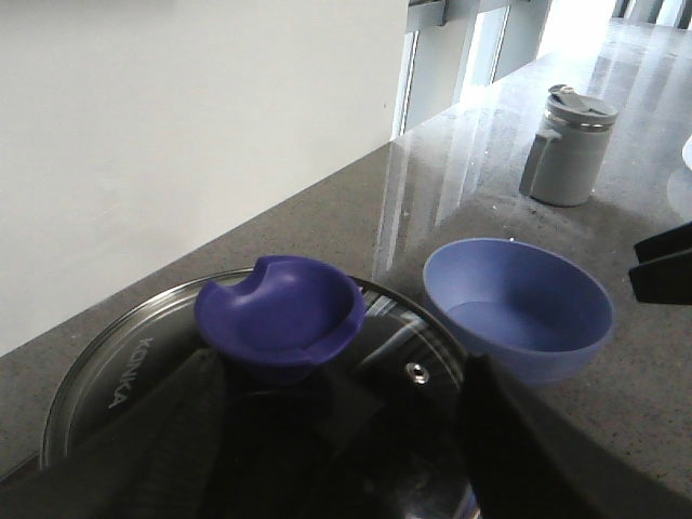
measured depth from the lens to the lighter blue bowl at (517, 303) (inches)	19.2
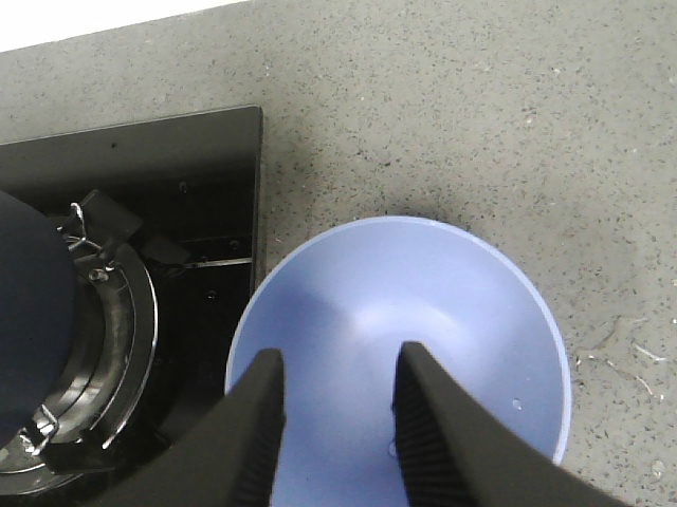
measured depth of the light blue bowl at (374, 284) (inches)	11.4
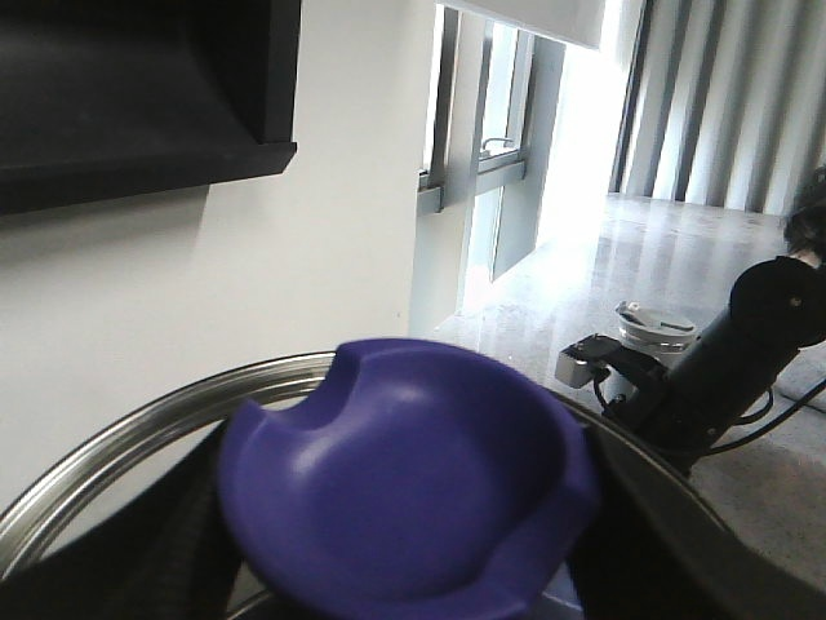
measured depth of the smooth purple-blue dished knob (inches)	3.8
